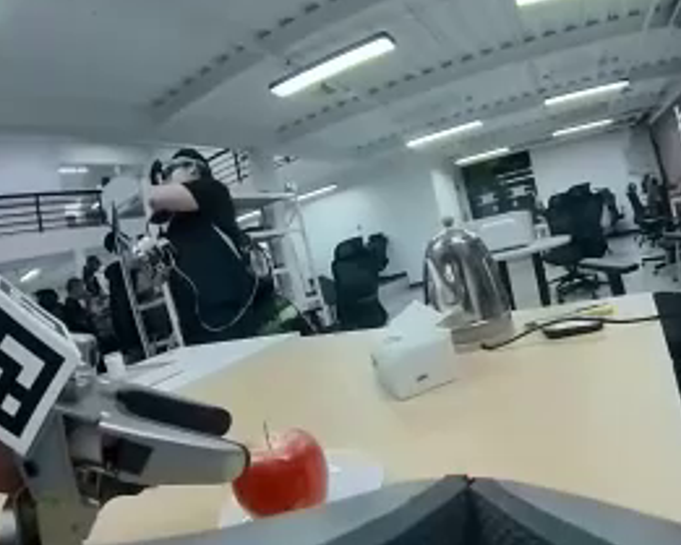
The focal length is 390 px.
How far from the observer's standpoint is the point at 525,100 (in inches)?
177.37

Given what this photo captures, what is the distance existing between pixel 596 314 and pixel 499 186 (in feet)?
15.939

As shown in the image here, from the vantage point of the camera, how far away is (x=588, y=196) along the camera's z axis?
3373 mm

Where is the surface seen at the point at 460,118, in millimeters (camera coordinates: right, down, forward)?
(1504, -2081, 4911)

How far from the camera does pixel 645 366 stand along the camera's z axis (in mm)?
353

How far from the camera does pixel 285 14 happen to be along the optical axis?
286.3 centimetres

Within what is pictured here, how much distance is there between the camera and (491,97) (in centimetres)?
462.8

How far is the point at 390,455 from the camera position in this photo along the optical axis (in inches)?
15.07

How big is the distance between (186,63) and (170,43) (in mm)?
376

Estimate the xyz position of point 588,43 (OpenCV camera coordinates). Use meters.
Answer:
(2.444, -2.526, 3.281)

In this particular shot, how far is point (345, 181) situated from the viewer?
18.455 feet

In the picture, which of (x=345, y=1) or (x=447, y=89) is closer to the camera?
(x=345, y=1)

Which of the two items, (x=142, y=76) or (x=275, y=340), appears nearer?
(x=275, y=340)

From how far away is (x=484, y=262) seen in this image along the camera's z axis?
647 millimetres

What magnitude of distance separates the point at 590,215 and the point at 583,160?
1.576 metres

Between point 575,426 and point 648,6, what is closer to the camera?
point 575,426

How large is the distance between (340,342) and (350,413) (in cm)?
48.6

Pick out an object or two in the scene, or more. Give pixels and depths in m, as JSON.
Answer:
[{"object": "apple", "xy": [283, 470], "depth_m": 0.288}]
